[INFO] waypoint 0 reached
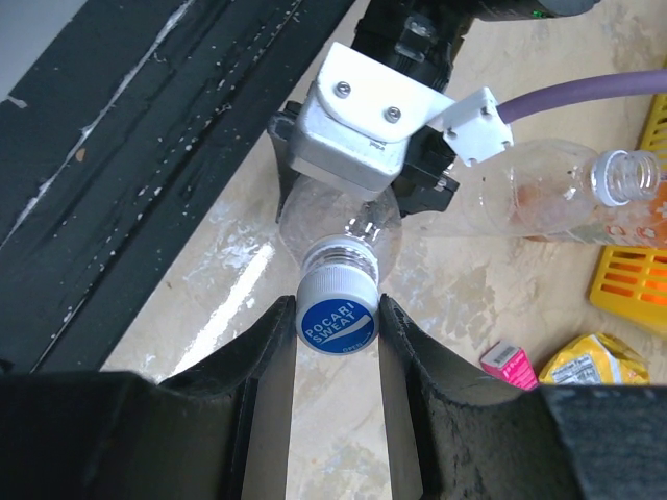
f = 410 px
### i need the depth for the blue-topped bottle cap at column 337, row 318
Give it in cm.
13.6 cm

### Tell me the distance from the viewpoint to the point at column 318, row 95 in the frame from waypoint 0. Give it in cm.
14.5 cm

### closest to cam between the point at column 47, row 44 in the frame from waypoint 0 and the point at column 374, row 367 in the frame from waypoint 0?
the point at column 374, row 367 in the frame from waypoint 0

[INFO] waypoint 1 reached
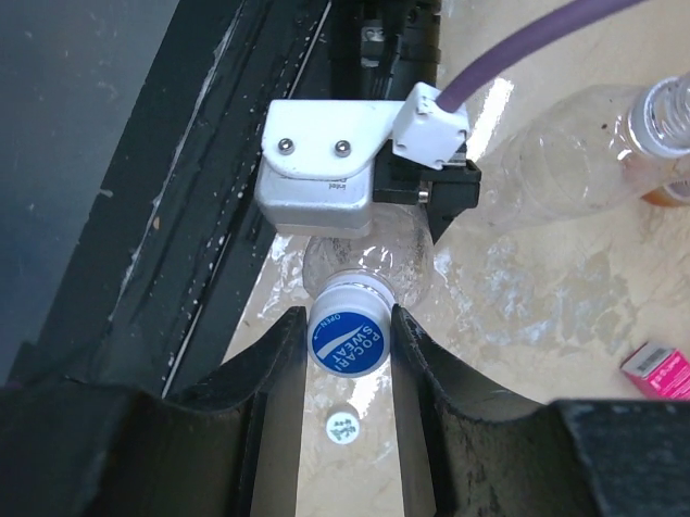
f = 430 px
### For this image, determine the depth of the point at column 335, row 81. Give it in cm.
22.2 cm

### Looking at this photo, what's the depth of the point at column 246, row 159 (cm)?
36.3 cm

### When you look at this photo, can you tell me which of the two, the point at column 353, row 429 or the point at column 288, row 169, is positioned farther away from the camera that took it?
the point at column 353, row 429

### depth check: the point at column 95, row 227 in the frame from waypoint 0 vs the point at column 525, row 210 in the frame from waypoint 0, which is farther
the point at column 95, row 227 in the frame from waypoint 0

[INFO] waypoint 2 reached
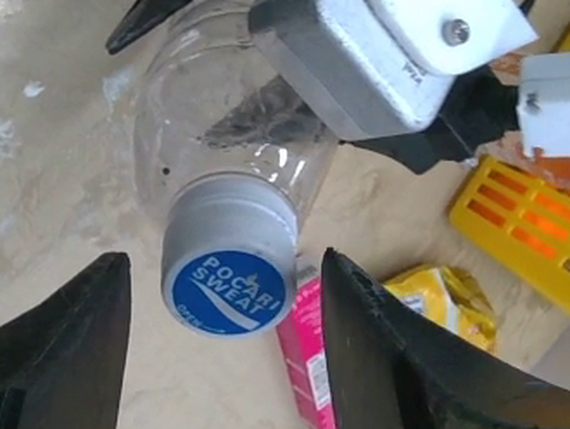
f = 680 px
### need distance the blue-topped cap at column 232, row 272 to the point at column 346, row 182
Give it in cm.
36.6 cm

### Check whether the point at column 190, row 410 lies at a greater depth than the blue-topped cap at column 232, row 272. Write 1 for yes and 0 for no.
1

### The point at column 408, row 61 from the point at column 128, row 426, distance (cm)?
41.1 cm

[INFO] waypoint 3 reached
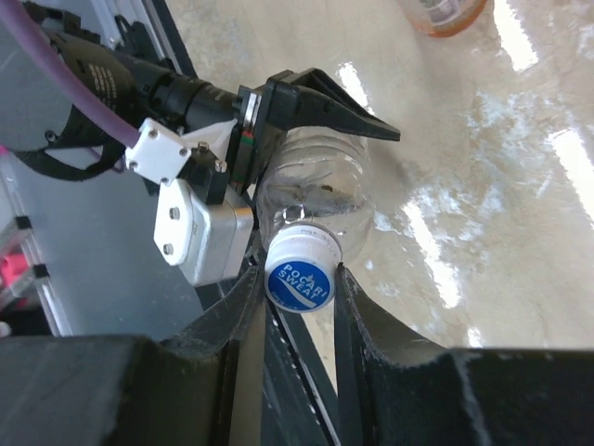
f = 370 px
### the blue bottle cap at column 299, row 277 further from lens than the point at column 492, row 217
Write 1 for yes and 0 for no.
0

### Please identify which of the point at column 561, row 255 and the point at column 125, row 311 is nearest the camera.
the point at column 561, row 255

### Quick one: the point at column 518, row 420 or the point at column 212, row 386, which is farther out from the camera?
the point at column 212, row 386

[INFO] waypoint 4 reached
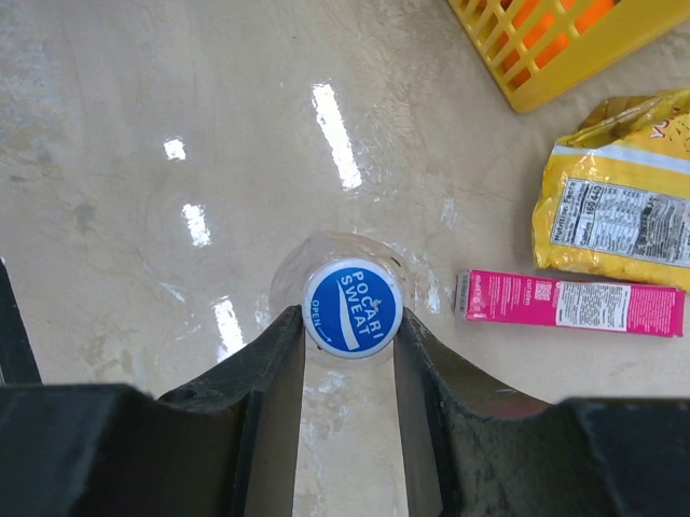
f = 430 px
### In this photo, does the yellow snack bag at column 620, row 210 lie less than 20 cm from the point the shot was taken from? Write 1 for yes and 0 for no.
0

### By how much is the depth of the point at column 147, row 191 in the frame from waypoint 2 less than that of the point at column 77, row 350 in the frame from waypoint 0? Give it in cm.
12.8 cm

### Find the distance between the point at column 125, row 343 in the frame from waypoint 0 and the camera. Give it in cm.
31.9 cm

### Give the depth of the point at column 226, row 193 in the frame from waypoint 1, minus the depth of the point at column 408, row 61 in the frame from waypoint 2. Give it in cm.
22.0 cm

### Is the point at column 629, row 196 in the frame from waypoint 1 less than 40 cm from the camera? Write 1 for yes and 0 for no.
1

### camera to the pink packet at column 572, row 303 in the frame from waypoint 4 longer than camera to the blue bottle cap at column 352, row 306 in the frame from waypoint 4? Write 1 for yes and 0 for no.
1

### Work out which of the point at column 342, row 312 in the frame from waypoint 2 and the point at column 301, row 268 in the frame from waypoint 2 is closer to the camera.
the point at column 342, row 312 in the frame from waypoint 2

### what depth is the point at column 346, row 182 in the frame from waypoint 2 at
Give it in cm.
50.4 cm

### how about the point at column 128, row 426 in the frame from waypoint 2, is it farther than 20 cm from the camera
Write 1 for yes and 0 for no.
1

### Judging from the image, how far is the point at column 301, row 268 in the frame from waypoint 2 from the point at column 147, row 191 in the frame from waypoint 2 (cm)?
32.0 cm

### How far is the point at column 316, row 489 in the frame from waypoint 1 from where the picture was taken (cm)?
37.5 cm

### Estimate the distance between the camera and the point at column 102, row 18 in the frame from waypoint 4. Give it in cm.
33.6 cm

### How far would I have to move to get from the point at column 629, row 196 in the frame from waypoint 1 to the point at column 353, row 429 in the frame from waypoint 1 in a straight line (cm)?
27.0 cm

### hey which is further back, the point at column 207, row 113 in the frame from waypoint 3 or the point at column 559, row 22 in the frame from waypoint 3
the point at column 559, row 22 in the frame from waypoint 3

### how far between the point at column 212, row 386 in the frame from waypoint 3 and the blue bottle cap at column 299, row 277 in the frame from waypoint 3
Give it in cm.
8.2 cm

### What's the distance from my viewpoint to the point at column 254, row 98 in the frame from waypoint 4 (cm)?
33.8 cm

